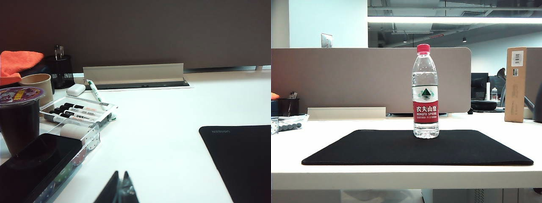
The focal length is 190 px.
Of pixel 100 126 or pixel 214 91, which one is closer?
pixel 100 126

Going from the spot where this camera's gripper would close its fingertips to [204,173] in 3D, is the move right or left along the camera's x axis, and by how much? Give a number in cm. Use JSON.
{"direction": "right", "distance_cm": 11.1}

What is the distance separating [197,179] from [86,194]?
0.542ft

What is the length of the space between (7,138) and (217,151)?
353 mm

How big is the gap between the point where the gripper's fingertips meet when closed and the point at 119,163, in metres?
0.242

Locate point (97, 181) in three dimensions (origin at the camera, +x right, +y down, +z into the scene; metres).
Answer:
(-0.063, 0.122, 0.295)

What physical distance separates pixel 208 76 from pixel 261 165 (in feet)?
1.469

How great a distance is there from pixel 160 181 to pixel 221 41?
1.916ft

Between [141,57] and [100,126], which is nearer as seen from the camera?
[100,126]

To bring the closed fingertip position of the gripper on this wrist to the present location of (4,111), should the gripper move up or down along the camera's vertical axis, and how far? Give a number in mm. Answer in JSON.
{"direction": "up", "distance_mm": 24}

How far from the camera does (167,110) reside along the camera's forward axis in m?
0.486

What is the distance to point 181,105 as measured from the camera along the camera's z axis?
1.665 feet

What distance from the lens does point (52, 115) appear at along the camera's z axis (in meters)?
0.412

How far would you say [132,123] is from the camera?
436 mm

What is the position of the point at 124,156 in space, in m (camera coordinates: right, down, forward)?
(-0.025, 0.097, 0.341)

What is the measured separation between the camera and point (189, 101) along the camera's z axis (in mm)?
530

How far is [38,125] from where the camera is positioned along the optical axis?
34.2 cm

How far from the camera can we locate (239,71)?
743 mm

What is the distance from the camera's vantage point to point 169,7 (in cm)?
63.1

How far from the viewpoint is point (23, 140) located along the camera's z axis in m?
0.317

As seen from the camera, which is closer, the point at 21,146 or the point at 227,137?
the point at 21,146

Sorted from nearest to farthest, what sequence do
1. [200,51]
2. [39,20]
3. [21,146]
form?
[21,146] < [39,20] < [200,51]

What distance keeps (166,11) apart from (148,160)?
1.663 ft

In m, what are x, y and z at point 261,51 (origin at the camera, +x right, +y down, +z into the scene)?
(0.452, -0.187, 0.713)

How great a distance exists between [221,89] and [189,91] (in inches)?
4.03

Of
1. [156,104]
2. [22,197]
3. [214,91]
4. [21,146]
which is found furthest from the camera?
[214,91]

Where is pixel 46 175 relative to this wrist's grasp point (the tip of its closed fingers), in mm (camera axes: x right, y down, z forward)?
(-101, 49, 135)
